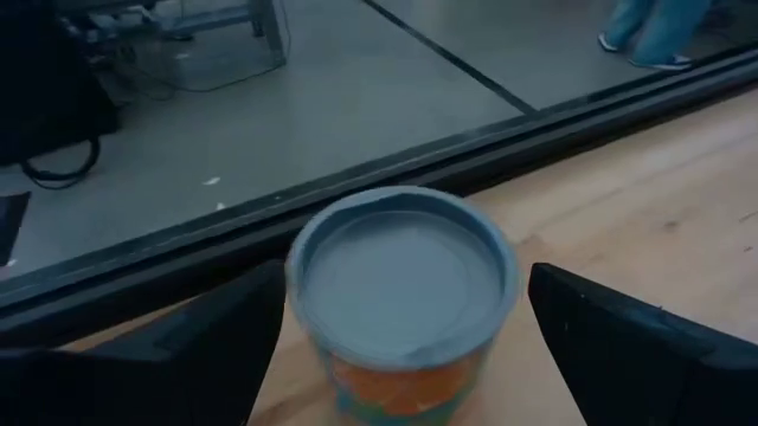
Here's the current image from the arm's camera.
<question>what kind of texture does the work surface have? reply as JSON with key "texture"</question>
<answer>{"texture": "wood grain"}</answer>
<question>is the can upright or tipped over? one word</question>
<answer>Upright</answer>
<question>From the fingertips, how would one move along the gripper's axes to arrive at the grey-topped can at column 403, row 295?</question>
<answer>left: 0.4 cm / down: 0.4 cm / forward: 0.1 cm</answer>
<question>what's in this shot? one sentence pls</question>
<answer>A can with a grey top and an orange and greenish side stands between two black gripper fingers on a light wooden surface, with a grey floor and a person's lower legs in the background.</answer>
